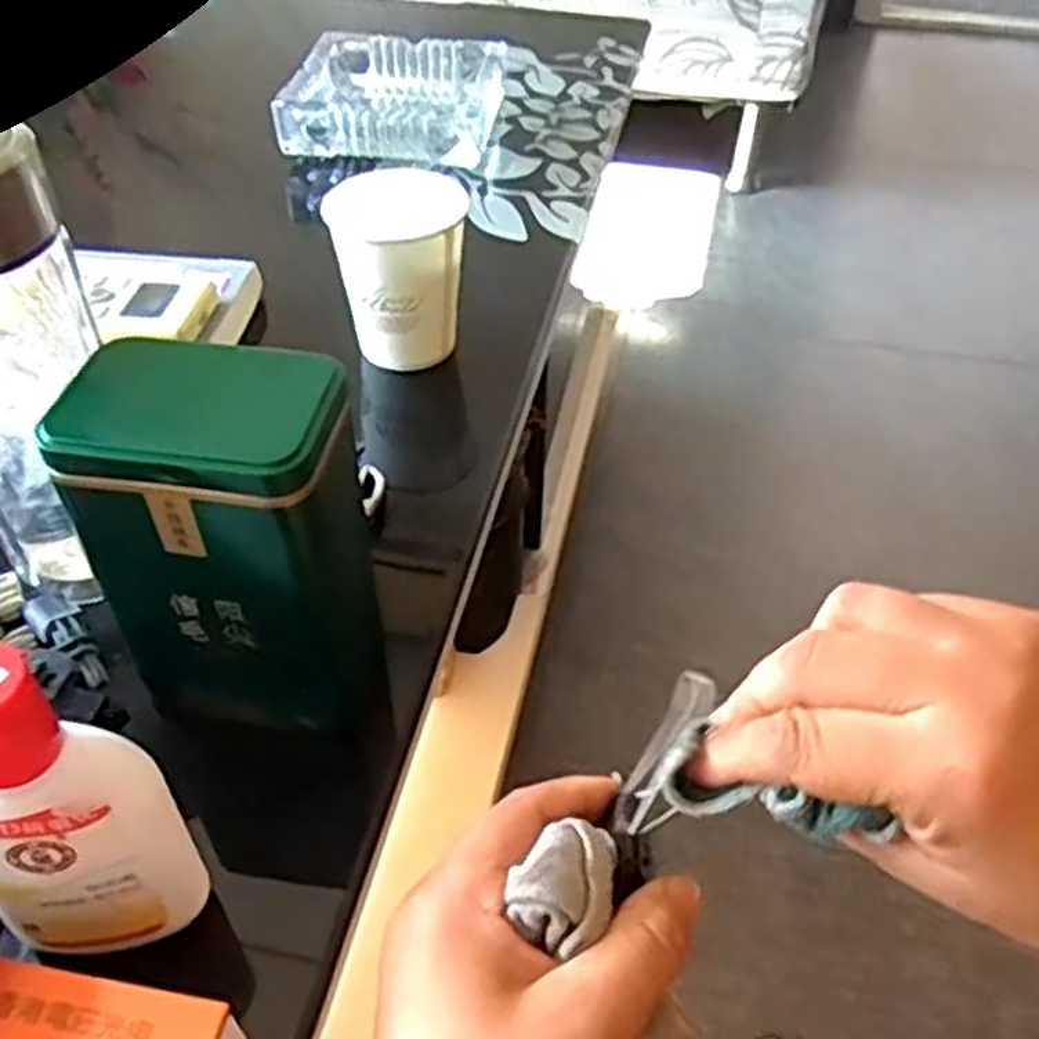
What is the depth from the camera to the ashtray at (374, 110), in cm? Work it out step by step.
Edge pixels: (277, 92), (501, 107)
Real size parallel to the image plane ≈ 17.0 cm
Size in the image = √((501 − 277)² + (107 − 92)²) = 225 px
Focal length ≈ 990 px
Distance from the camera = focal length × real size ÷ size in the image = 990 × 17.0 ÷ 225 = 74.8 cm
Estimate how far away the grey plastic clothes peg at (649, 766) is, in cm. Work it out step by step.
Edge pixels: (705, 673), (630, 836)
Real size parallel to the image plane ≈ 5.3 cm
Size in the image = √((705 − 630)² + (836 − 673)²) = 179 px
Distance from the camera = focal length × real size ÷ size in the image = 990 × 5.3 ÷ 179 = 29.3 cm
